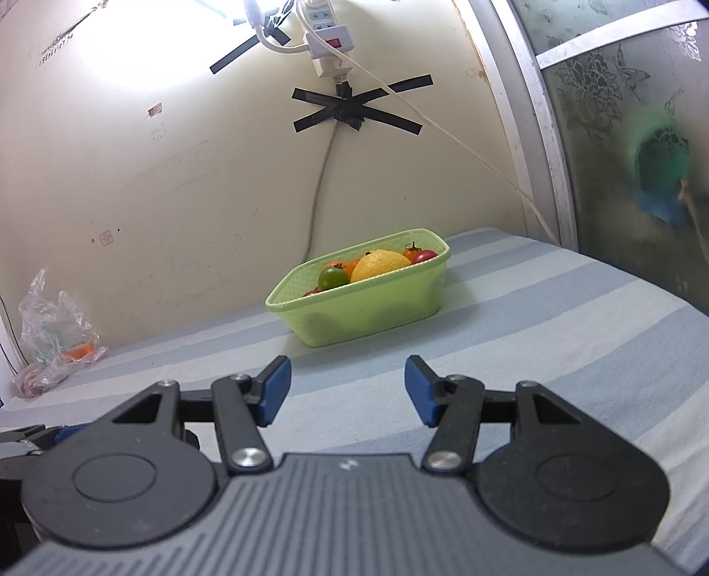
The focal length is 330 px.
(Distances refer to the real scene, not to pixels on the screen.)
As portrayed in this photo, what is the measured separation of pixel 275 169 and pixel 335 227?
0.14m

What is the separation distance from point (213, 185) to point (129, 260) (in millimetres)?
235

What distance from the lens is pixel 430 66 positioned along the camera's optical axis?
1.493ft

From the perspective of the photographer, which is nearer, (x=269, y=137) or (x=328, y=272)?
(x=328, y=272)

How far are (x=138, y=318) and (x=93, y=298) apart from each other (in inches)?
5.00

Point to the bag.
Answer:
(52, 337)

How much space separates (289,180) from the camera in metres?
0.51

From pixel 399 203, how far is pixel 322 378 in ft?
1.18

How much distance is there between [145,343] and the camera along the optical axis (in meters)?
0.54

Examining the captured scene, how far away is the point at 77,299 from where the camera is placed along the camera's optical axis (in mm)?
561

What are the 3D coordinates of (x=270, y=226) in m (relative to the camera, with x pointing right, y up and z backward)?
(-0.125, 0.095, -0.534)

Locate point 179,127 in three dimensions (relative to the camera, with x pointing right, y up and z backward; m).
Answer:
(-0.288, 0.271, -0.474)

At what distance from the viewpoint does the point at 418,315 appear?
0.948ft

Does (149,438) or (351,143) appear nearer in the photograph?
(149,438)

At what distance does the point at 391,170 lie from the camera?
1.675 feet

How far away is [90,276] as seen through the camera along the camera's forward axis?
0.55m

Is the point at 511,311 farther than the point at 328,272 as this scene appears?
No

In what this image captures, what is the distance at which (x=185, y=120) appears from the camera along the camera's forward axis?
47.1cm
